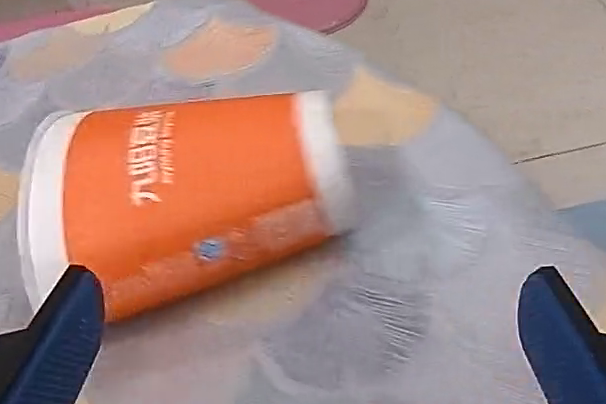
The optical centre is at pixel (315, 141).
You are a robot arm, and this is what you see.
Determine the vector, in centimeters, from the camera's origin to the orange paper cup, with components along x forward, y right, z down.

(19.5, -4.0, 2.6)

